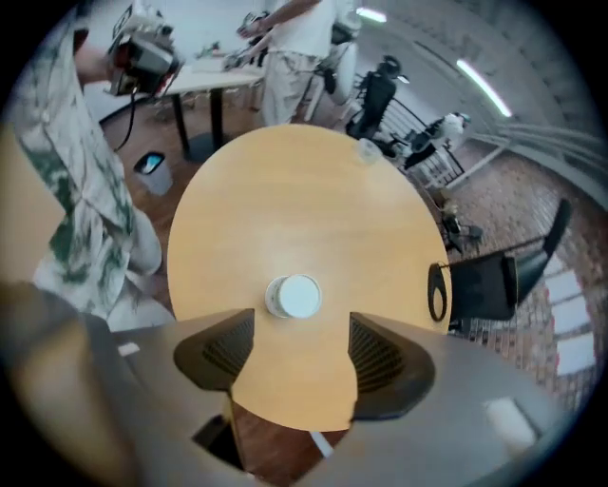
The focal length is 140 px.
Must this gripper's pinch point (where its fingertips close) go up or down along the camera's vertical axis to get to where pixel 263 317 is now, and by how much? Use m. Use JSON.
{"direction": "down", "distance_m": 0.074}

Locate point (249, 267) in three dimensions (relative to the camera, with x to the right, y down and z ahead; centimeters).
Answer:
(-9.7, 4.7, 24.4)

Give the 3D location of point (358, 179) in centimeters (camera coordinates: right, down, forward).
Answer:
(18.8, -21.4, 45.4)

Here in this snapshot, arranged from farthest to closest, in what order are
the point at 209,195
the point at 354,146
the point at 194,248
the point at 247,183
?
the point at 354,146, the point at 247,183, the point at 209,195, the point at 194,248

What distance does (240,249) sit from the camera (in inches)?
9.86

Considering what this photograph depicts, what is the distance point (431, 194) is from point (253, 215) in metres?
4.109

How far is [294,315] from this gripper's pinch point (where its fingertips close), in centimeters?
5.7

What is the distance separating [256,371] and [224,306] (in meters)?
0.120

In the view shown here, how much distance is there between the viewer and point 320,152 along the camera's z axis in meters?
0.444

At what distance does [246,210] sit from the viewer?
0.927 ft

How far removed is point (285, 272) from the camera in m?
0.262

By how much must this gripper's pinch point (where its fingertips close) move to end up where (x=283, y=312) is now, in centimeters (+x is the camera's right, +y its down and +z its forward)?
(-1.8, 3.6, 6.1)

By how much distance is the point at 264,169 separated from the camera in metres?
0.338

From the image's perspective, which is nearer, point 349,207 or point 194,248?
point 194,248

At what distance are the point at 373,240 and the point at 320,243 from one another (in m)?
0.164

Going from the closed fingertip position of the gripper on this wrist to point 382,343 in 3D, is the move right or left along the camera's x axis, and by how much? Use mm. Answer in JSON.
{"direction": "right", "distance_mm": 44}

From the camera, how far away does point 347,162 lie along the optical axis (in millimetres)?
475

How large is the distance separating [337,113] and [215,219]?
377.1cm

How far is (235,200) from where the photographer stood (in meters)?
0.282

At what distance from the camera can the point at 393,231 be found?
1.354ft

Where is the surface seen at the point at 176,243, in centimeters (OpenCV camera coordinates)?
(-23.3, 0.5, 21.2)

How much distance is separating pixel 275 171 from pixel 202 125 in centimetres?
197.3

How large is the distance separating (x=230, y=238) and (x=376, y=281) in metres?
0.337

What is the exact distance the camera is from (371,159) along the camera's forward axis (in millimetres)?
509

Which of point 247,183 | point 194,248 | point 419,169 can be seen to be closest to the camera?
point 194,248

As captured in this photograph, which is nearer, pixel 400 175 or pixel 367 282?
pixel 367 282

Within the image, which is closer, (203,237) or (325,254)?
(203,237)
